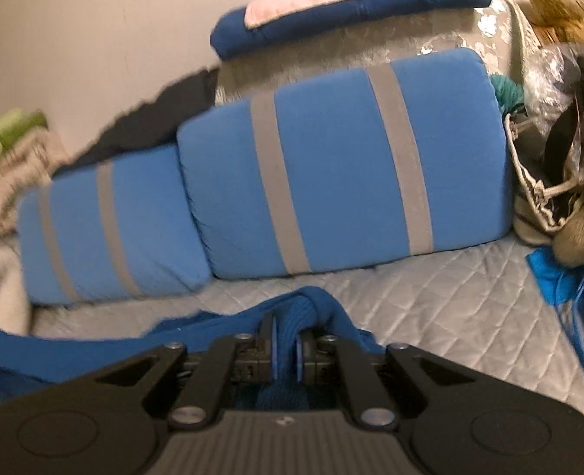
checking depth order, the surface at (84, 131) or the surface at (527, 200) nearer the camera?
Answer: The surface at (527, 200).
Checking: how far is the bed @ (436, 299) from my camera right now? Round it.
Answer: About 42 centimetres.
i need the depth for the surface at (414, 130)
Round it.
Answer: About 45 centimetres.
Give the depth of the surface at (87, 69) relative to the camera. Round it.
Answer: About 78 centimetres.
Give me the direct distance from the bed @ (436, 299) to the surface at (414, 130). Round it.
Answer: About 25 centimetres.
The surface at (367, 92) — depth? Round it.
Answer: About 46 centimetres.
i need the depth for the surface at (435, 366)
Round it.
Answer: About 8 centimetres.
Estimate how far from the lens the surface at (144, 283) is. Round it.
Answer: About 64 centimetres.
